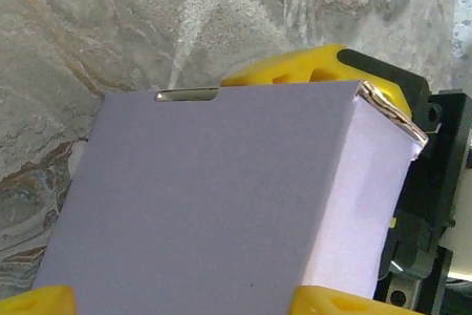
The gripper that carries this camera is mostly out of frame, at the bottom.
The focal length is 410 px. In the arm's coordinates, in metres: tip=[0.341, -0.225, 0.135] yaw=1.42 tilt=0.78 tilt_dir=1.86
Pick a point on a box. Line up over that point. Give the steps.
Box: at (208, 206)
Spot straight below the gripper: (3, 204)
Gap right in the picture ≈ 0.028 m
Gap up in the picture ≈ 0.015 m
Picture right, in the arm's axes = (cos(yaw), sin(yaw)) = (cos(1.42), sin(1.42)) = (0.150, 0.989)
Picture up, in the arm's axes = (-sin(yaw), cos(yaw)) = (-0.989, 0.150)
Move = gap right × picture right + gap up × picture up = 0.028 × (0.150, 0.989) + 0.015 × (-0.989, 0.150) = (-0.011, 0.030) m
Goal = tip + move = (0.341, -0.225) + (-0.011, 0.030) = (0.330, -0.195) m
Distance to move = √((-0.011)² + 0.030²) = 0.032 m
Lined up already (within 0.02 m)? 0.032 ≥ 0.02, so no
